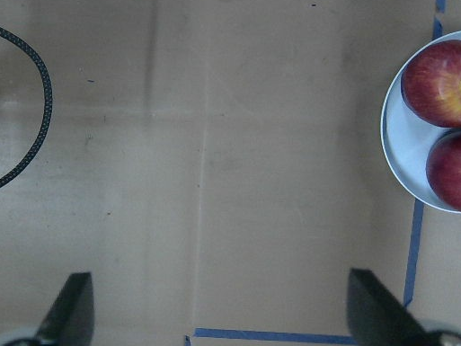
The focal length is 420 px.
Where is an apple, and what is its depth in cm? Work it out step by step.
Location: (438, 76)
Edge pixels: (436, 43), (436, 125)
Size in pixels = 125 - 43 = 82 px
Physical size: about 7.3 cm
Distance from the camera = focal length * physical size / size in pixels = 420 * 7.3 / 82 = 37.4 cm
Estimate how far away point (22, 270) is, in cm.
45.0
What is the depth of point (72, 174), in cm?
43.8
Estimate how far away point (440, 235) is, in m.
0.437
